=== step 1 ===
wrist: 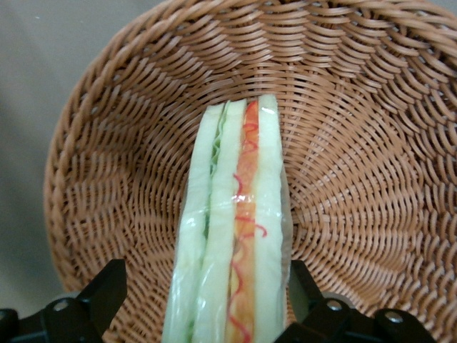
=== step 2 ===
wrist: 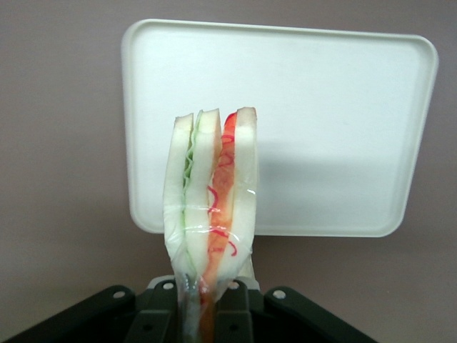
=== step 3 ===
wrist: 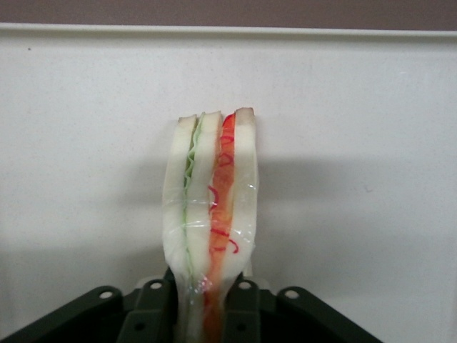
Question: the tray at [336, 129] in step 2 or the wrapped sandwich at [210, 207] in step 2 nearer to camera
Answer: The wrapped sandwich.

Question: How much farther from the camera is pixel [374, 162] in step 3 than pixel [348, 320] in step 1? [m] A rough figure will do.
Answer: 0.10 m.

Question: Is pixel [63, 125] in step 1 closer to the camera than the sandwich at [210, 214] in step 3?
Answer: Nope.

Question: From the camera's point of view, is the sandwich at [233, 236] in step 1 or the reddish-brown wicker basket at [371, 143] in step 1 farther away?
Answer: The reddish-brown wicker basket.

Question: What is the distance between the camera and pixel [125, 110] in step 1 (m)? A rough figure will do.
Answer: Roughly 0.18 m.

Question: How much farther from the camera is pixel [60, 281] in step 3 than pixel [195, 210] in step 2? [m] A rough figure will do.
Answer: 0.07 m.

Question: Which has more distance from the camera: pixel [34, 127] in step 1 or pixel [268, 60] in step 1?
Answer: Pixel [34, 127] in step 1.

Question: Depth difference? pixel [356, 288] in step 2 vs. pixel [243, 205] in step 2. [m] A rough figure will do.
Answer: Roughly 0.30 m.

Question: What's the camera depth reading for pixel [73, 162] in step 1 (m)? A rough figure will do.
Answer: Roughly 0.18 m.

